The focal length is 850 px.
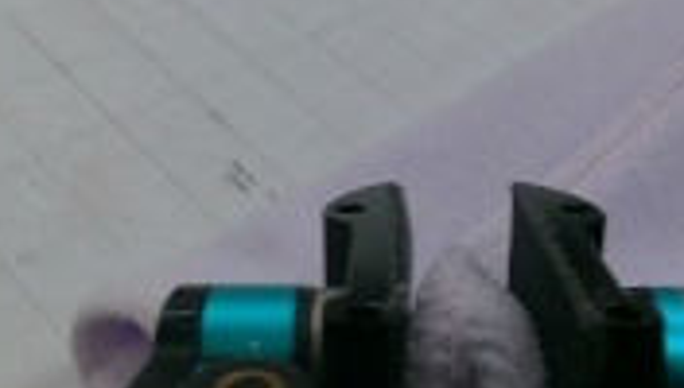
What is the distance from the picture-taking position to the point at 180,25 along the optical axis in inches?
8.97

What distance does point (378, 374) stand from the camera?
2.93 inches

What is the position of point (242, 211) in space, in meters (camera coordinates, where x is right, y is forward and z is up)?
(-0.021, 0.185, -0.004)

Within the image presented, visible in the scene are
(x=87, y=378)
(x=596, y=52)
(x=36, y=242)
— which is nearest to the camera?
(x=87, y=378)

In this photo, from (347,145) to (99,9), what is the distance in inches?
3.15

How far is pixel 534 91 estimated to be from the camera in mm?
225

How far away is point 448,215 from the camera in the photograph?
0.189m

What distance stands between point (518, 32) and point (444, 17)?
22 mm

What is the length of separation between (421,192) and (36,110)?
0.091 metres

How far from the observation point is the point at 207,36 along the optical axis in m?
0.226

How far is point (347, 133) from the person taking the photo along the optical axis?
0.206 m

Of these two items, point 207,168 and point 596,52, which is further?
point 596,52

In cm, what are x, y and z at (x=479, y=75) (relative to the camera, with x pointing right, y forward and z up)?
(3.7, 22.8, 3.2)

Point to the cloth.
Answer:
(464, 335)

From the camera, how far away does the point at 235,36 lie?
0.745ft

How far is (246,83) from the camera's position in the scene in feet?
0.703

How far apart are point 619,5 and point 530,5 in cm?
3.0
